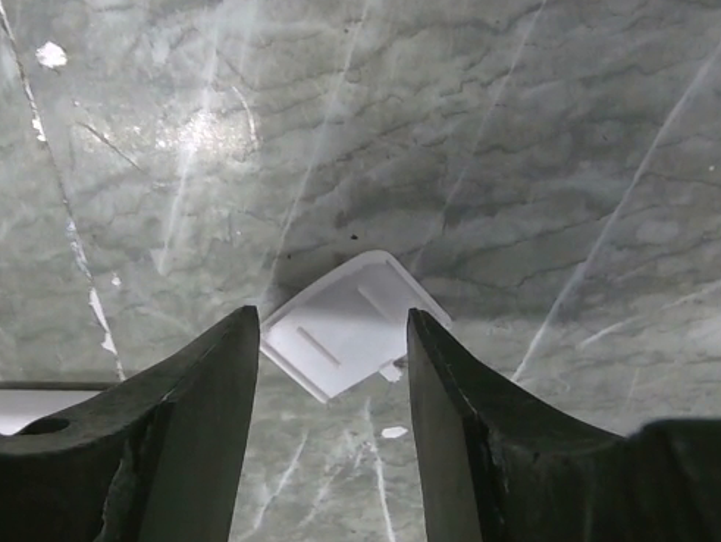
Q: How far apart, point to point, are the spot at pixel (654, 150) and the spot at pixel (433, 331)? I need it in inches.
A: 3 inches
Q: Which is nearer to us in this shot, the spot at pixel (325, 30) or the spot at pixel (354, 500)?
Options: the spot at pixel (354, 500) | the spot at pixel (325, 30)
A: the spot at pixel (325, 30)
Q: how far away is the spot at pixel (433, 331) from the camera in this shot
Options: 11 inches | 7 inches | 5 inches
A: 5 inches
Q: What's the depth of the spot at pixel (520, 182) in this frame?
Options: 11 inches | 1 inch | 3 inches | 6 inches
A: 6 inches
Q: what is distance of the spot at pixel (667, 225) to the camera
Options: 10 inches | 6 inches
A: 6 inches
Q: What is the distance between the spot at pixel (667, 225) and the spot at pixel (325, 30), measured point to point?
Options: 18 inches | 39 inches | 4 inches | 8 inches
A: 4 inches
